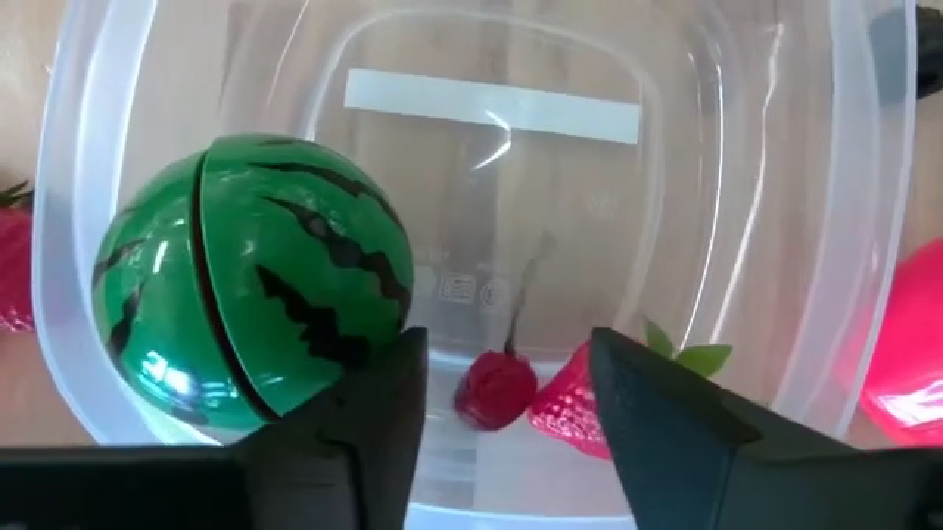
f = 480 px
**Question:** Does moving the strawberry at pixel (568, 415) to where the green watermelon ball is mean moving it farther from the camera or closer to the camera?
**Answer:** Closer.

**Question:** Toward the red cherry: does the green watermelon ball go closer to the camera or farther from the camera?
**Answer:** Farther.

**Question:** Which way across the photo must the strawberry at pixel (568, 415) be dragged so that it reaches the green watermelon ball? Answer right or left.
**Answer:** Left.

**Question:** Determine if the red cherry sits right or left of the green watermelon ball in the picture.
**Answer:** Right.

**Question:** When the green watermelon ball is moved to the strawberry at pixel (568, 415), is the motion up or down in the image?
**Answer:** Down.

**Question:** In the image, which vertical direction moves the gripper toward the red cherry?
**Answer:** Down.

